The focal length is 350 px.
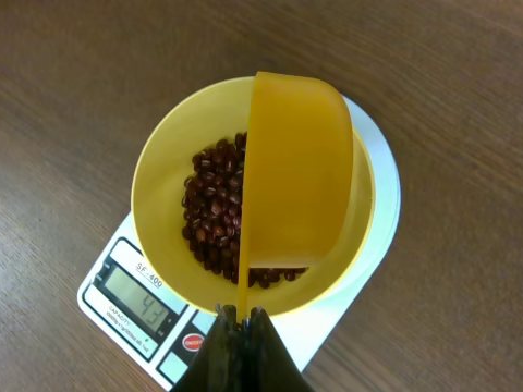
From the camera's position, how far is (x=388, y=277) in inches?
9.28

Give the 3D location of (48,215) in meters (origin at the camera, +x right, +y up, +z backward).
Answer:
(-0.172, -0.015, -0.277)

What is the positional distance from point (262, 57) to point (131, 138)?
124 mm

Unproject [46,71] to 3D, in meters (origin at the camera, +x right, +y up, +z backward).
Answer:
(-0.191, 0.111, -0.304)

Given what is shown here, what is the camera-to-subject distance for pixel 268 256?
0.351 ft

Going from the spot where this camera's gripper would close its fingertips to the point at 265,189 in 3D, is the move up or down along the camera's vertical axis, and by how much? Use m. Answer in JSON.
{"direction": "up", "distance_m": 0.037}

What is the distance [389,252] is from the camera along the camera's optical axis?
239 millimetres

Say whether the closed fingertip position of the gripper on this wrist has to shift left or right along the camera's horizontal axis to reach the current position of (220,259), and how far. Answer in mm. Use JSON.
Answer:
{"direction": "left", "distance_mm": 20}

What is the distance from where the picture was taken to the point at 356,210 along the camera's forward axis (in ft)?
0.560

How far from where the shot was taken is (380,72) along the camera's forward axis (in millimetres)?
264

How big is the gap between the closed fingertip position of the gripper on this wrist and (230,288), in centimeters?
10.0

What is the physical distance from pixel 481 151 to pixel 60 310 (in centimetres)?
32.5

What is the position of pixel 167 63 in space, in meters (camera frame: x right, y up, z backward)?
(-0.078, 0.110, -0.289)

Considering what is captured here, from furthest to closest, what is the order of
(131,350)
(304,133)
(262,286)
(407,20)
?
(407,20)
(131,350)
(262,286)
(304,133)

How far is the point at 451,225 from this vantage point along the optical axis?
0.237 metres

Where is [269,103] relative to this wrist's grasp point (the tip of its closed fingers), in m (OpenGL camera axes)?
(0.006, 0.063, -0.012)

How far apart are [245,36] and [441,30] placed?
0.483ft

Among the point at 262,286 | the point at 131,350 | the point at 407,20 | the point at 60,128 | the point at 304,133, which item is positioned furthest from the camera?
the point at 60,128

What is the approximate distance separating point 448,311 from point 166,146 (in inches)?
7.92

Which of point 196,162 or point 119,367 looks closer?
point 196,162

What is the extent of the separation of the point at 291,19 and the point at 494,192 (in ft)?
0.637

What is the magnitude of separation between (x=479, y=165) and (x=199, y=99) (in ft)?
0.624

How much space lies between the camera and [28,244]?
275 mm

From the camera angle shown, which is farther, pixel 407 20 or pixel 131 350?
pixel 407 20

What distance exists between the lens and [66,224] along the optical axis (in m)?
0.274

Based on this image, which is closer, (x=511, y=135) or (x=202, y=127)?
(x=202, y=127)

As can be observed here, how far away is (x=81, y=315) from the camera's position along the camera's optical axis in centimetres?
25.8
